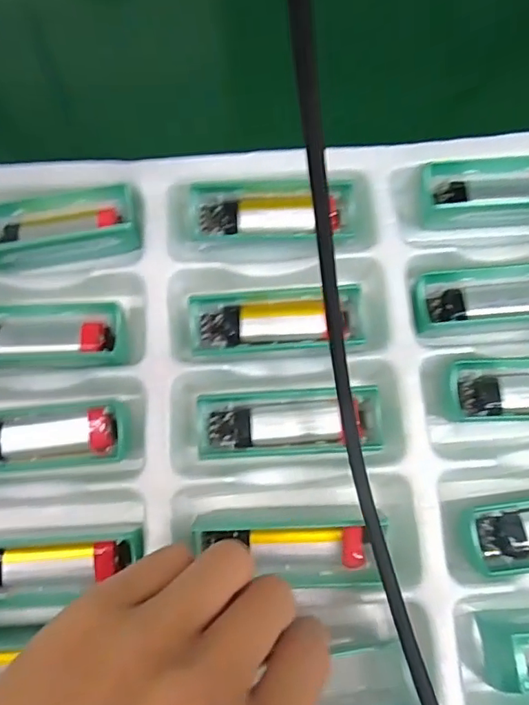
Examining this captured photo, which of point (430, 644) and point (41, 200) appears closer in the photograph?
point (430, 644)

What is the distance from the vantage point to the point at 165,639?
146 millimetres

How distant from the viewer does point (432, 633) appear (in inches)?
8.03

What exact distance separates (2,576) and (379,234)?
0.734 feet

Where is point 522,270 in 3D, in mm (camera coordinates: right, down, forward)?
(119, -38, 240)

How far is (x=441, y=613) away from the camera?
0.676ft

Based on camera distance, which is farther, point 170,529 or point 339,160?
point 339,160

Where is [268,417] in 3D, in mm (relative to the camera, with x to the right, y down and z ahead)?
(2, 29, 231)

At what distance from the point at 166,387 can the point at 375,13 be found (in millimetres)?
925

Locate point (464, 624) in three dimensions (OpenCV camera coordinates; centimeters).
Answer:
(8.7, 11.8, 22.4)

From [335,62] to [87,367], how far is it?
36.84 inches

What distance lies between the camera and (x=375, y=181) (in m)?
0.26

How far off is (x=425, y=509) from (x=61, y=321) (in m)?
0.18

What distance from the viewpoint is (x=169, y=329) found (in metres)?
0.24

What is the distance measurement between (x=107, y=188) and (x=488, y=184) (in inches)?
7.37

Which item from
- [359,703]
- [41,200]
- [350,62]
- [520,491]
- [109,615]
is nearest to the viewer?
[109,615]

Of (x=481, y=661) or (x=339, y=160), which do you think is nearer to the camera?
(x=481, y=661)

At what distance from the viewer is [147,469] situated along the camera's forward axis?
0.729 ft

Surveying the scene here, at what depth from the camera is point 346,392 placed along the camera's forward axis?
19.8cm

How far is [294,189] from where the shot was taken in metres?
0.25

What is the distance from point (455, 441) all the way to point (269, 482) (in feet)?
0.30

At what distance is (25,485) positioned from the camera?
22.6cm

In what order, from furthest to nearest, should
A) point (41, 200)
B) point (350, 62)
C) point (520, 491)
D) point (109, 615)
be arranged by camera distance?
point (350, 62) > point (41, 200) > point (520, 491) > point (109, 615)
